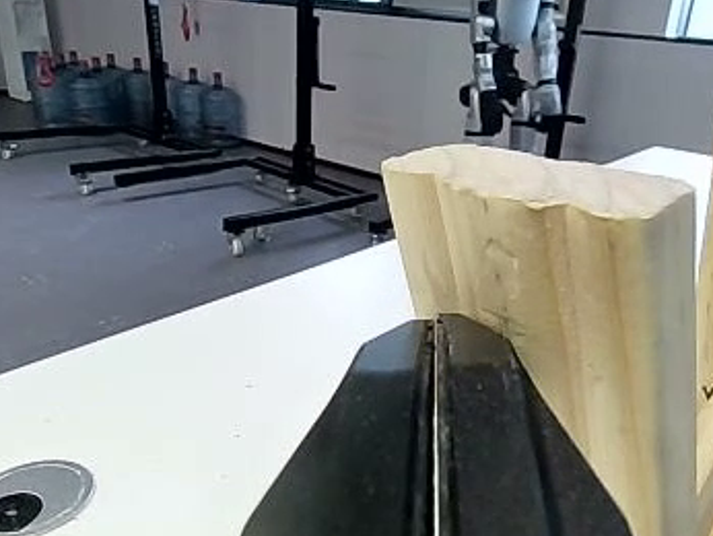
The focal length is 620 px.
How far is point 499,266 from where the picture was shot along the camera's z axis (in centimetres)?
9.6

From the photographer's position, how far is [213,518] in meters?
0.335

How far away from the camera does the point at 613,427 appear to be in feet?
0.319

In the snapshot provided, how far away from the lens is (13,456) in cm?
38.3

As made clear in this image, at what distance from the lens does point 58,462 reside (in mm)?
376

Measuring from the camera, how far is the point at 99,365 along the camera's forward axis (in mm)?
469

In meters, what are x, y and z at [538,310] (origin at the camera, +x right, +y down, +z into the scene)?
(0.029, 0.007, 0.095)

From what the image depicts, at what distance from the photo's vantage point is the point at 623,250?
0.083 m

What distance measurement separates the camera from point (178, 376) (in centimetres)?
45.8

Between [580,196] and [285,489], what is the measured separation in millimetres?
56

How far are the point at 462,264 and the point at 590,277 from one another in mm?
22

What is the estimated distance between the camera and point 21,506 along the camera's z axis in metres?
0.347

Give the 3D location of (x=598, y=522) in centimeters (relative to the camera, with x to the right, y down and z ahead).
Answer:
(2.4, 2.5, 5.8)

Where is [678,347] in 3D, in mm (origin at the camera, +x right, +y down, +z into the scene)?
(50, 12, 92)
